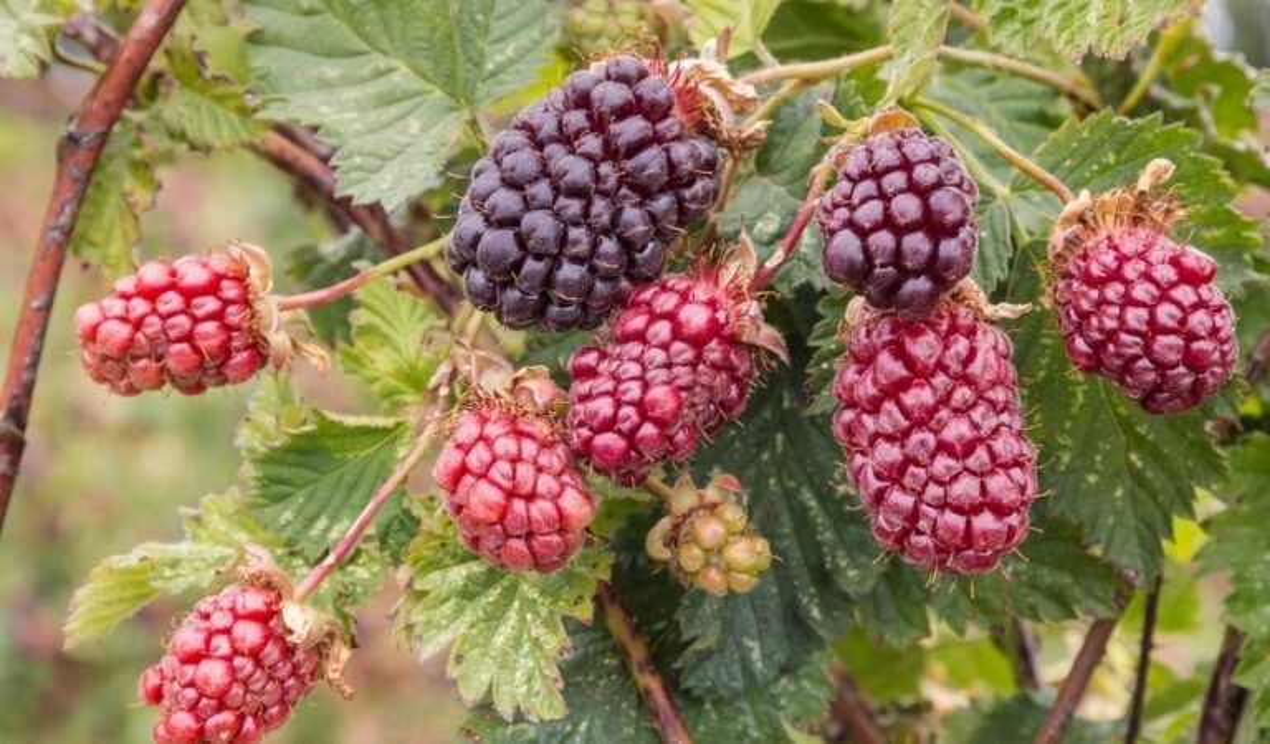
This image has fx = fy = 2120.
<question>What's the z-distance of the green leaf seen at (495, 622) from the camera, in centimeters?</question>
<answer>25.3 cm.</answer>
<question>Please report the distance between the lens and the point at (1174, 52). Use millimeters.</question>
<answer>322 mm.</answer>
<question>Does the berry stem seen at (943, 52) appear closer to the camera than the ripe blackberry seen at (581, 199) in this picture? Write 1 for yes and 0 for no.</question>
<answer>0</answer>
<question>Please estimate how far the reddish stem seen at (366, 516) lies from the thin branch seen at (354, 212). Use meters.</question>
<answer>0.080 m.</answer>
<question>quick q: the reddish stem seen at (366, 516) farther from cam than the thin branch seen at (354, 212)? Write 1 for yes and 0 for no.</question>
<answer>0</answer>
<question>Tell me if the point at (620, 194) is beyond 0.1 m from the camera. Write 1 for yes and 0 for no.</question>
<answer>1</answer>
